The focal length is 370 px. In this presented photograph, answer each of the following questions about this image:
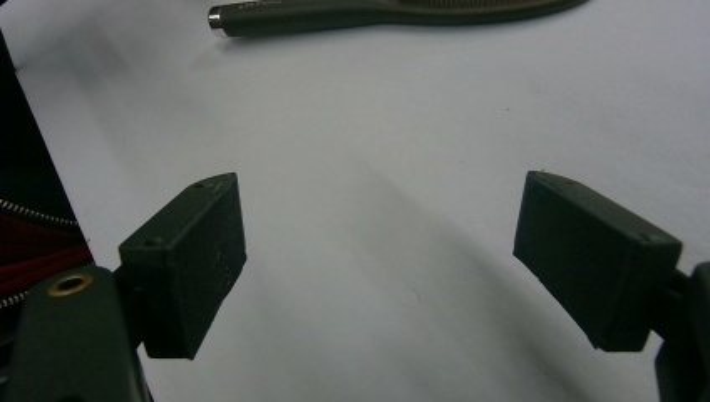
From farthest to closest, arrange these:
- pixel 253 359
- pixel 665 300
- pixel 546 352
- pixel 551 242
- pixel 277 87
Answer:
pixel 277 87 → pixel 253 359 → pixel 546 352 → pixel 551 242 → pixel 665 300

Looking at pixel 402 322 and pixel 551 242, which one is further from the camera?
pixel 402 322

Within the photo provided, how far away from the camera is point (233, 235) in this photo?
0.096m

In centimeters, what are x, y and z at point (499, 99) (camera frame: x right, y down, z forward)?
(6.4, -4.4, 16.0)

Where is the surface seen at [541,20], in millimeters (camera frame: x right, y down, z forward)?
(90, -86, 173)

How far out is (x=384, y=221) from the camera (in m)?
0.150

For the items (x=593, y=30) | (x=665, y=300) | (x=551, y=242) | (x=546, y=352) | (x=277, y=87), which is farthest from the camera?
(x=277, y=87)

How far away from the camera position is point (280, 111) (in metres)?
0.199

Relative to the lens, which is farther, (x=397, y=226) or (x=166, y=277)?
(x=397, y=226)

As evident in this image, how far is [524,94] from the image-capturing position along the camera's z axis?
15.7 cm

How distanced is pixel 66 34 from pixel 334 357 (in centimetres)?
39.5

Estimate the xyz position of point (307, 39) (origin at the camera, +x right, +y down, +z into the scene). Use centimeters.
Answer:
(-2.9, -9.8, 22.1)

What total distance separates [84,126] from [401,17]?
22.8 centimetres

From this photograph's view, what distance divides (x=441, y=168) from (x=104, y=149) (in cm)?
21.5

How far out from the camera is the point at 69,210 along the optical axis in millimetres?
227

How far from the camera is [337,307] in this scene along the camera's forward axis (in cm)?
13.9

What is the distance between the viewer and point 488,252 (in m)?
0.131

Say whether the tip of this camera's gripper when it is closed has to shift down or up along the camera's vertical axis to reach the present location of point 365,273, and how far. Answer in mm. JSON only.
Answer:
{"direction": "down", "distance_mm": 22}

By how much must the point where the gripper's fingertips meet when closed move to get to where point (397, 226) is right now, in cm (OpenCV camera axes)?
(0.9, 0.4, 3.4)

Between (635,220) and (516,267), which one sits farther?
(516,267)

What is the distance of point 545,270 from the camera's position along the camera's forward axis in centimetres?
8.9

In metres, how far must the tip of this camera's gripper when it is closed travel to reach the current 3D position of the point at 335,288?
0.044

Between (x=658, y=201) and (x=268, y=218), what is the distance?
0.150 meters

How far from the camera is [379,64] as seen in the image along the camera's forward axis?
192mm

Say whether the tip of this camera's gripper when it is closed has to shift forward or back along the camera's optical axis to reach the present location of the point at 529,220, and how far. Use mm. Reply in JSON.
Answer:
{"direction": "back", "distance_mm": 18}

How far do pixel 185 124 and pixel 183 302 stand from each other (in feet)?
0.579

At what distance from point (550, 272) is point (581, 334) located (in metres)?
0.041
